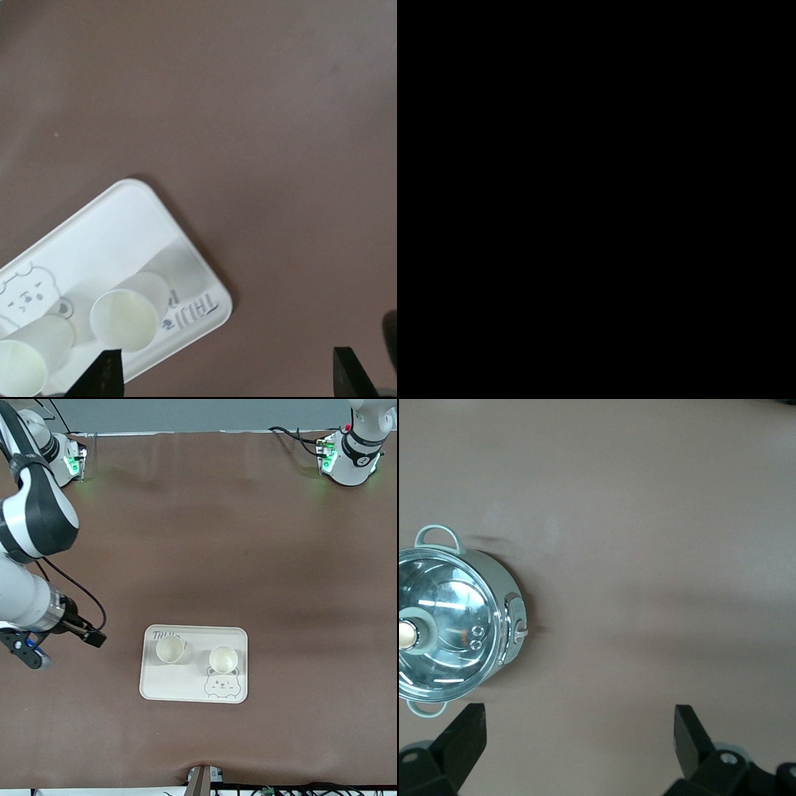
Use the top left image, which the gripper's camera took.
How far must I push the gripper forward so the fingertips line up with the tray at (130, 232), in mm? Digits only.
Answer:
286
